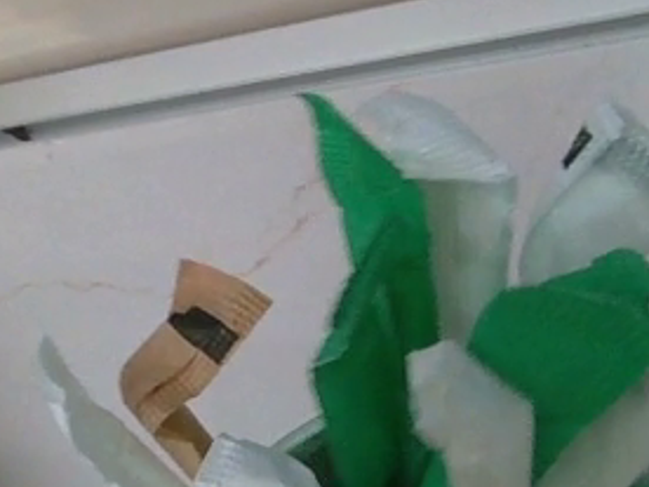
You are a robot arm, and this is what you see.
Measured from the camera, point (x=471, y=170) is 8.9 centimeters away.
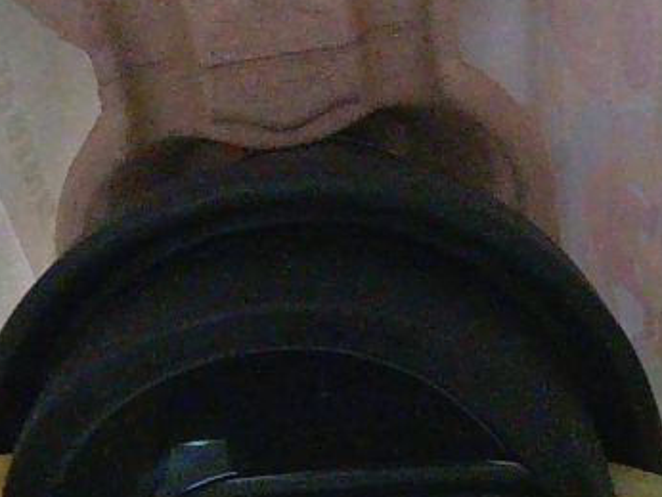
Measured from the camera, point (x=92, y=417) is 7.2 centimeters away.
